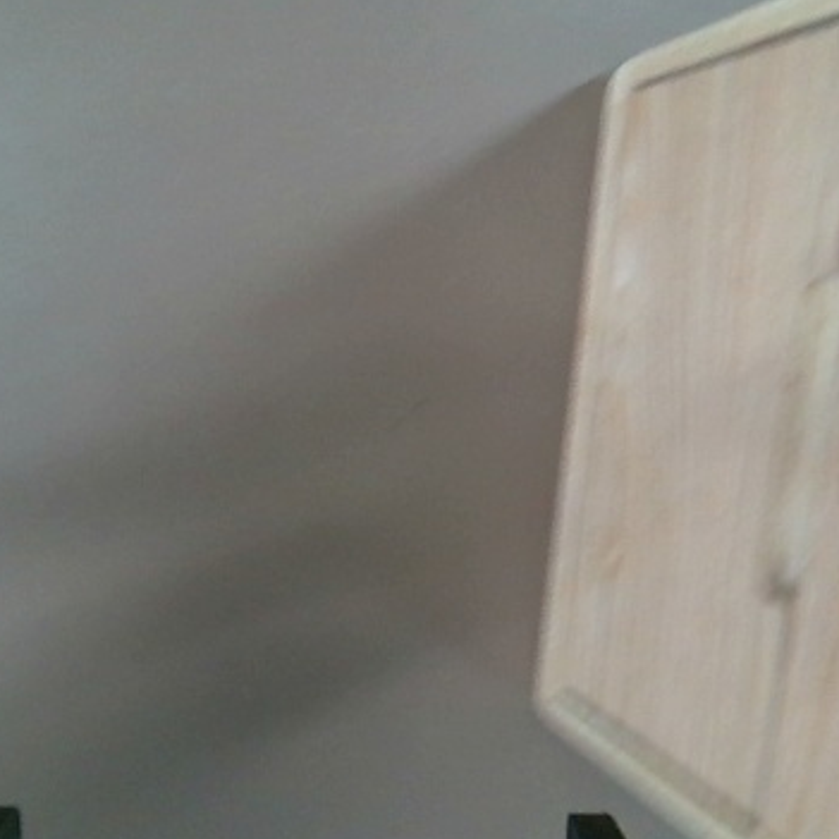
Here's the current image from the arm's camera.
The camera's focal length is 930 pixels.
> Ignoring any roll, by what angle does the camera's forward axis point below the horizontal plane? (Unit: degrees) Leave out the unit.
65
